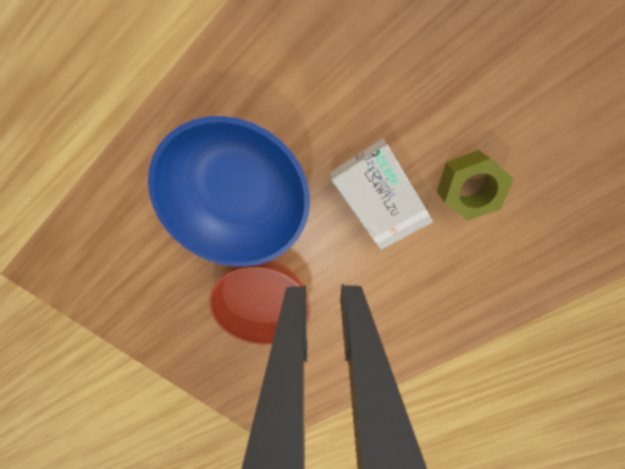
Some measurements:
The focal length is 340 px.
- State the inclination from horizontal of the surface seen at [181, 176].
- 45°
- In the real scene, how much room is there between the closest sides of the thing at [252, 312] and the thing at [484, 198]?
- 0.102 metres
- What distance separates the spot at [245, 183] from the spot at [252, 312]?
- 0.102 metres
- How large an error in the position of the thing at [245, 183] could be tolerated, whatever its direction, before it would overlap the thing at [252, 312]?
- 0.007 metres
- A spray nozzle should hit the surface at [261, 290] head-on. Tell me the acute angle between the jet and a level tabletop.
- 90°
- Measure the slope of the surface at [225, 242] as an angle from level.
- 52°
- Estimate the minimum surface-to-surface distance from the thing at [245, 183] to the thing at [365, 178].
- 0.015 metres
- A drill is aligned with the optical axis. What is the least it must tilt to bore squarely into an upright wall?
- 60°
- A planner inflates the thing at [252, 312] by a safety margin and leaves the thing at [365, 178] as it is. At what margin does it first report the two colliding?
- 0.057 metres
